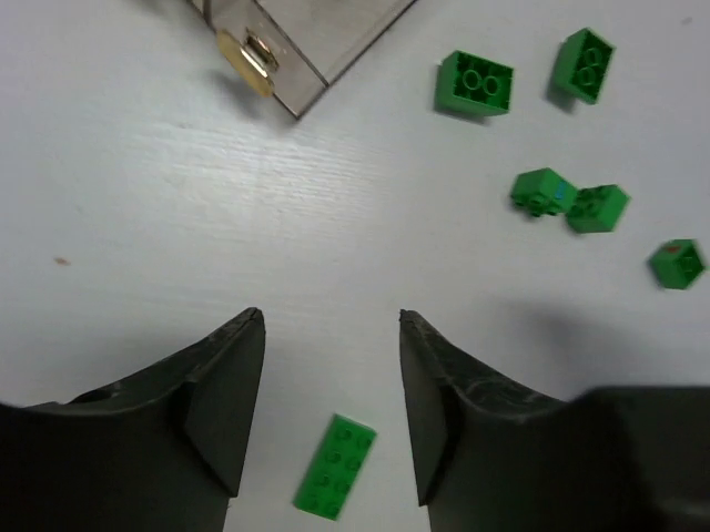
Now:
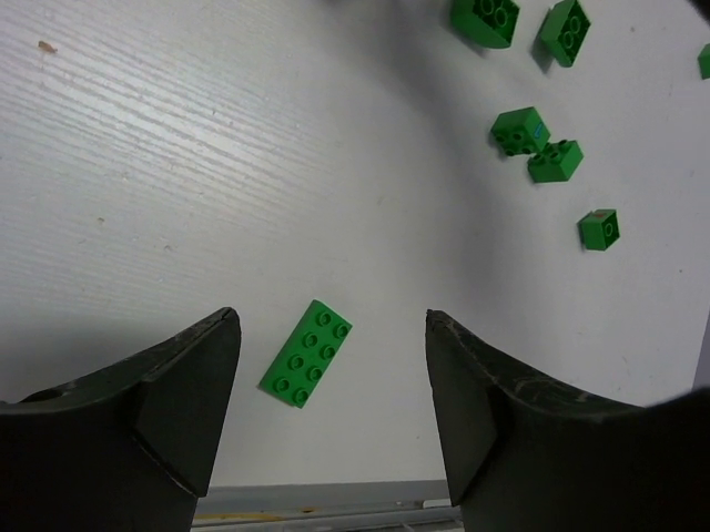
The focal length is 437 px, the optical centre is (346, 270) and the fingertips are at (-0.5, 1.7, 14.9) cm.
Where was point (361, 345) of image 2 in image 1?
[390, 445]
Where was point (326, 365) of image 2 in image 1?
[354, 476]
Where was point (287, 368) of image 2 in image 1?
[317, 485]
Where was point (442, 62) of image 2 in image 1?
[435, 144]
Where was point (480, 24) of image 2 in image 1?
[468, 102]
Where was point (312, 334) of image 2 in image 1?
[336, 451]
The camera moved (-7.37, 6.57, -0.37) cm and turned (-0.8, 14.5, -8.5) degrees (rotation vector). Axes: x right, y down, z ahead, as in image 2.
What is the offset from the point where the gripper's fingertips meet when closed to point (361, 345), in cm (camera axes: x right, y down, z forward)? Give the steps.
In image 1: (390, 445)
Lens distortion: small
Corrected for the turn = (390, 445) rotated by (0.8, -14.5, 8.5) degrees = (253, 437)
Shift in x = 253 − 361 = -108 px
Pixels from centre = 253 − 346 = -93 px
Depth = (focal length × move right − pixels from centre × move ahead) ÷ shift = (437 × (-7.37) − (-93) × (-0.37)) ÷ (-108) = (-3220.69 − 34.41) ÷ (-108) = -3255.1 ÷ (-108) = 30.1 cm
Right of the camera = (x − centre x) × depth ÷ focal length = (361 − 346) × 30.1 ÷ 437 = 1.0 cm
Down from the camera = (y − centre y) × depth ÷ focal length = (345 − 270) × 30.1 ÷ 437 = 5.2 cm
From the fingertips = (right, down, depth) − fingertips = (1.0, 5.2, 30.1) − (-0.5, 1.7, 14.9) = (1.5, 3.5, 15.2) cm
Between the fingers? no
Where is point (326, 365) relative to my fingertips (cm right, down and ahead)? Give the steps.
In image 1: (354, 476)
Lens distortion: small
Corrected for the turn = (354, 476) rotated by (0.8, -14.5, 8.5) degrees = (211, 467)
Shift in x = 211 − 326 = -115 px
Pixels from centre = 211 − 346 = -135 px
Depth = (focal length × move right − pixels from centre × move ahead) ÷ shift = (437 × (-7.37) − (-135) × (-0.37)) ÷ (-115) = (-3220.69 − 49.95) ÷ (-115) = -3270.64 ÷ (-115) = 28.4 cm
Right of the camera = (x − centre x) × depth ÷ focal length = (326 − 346) × 28.4 ÷ 437 = -1.3 cm
Down from the camera = (y − centre y) × depth ÷ focal length = (365 − 270) × 28.4 ÷ 437 = 6.2 cm
From the fingertips = (right, down, depth) − fingertips = (-1.3, 6.2, 28.4) − (-0.5, 1.7, 14.9) = (-0.8, 4.5, 13.5) cm
Between the fingers? no
